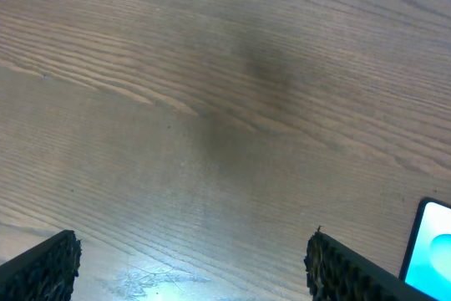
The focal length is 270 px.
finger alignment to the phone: Right: 254 mm, then down: 163 mm.
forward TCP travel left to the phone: 136 mm.
